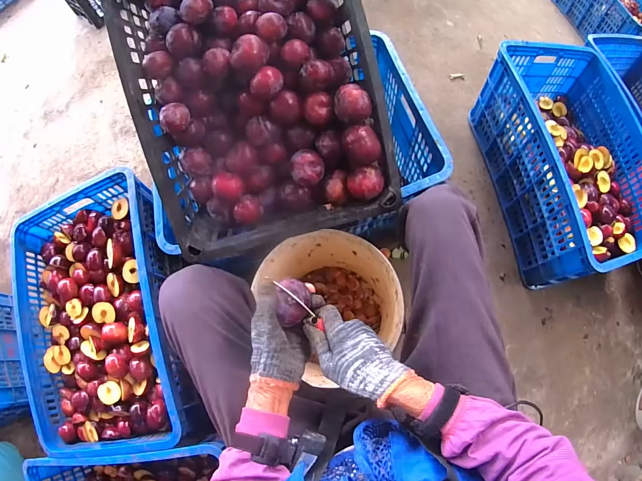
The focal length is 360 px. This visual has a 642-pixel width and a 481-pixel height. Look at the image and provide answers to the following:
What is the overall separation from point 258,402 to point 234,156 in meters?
0.354

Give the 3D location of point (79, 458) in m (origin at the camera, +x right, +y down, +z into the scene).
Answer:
(-0.461, 0.416, 0.484)

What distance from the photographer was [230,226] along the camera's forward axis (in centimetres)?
58.0

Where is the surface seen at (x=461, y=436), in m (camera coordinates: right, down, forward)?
(0.150, 0.197, 0.312)

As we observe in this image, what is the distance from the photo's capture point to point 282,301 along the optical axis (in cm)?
42.1

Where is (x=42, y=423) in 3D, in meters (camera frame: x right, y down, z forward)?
(-0.573, 0.372, 0.510)

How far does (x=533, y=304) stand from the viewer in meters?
0.826

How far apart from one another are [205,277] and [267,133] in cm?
22.6

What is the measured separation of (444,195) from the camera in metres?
0.453

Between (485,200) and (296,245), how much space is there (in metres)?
0.569

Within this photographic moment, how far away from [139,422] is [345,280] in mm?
556

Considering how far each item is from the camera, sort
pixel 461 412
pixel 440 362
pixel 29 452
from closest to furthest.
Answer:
1. pixel 461 412
2. pixel 440 362
3. pixel 29 452

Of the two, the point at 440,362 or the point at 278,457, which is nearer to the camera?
the point at 278,457

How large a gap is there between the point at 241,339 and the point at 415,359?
0.786ft

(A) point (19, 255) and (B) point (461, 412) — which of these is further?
(A) point (19, 255)

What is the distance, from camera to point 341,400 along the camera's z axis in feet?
1.560

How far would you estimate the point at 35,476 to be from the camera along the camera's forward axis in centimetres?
48.8

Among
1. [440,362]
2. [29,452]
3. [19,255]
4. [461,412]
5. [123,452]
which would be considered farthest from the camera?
[29,452]

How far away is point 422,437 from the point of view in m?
0.358

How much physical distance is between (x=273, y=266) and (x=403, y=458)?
397mm

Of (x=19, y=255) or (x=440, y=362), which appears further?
(x=19, y=255)

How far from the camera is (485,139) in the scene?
905 millimetres

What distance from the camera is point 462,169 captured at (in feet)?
3.057
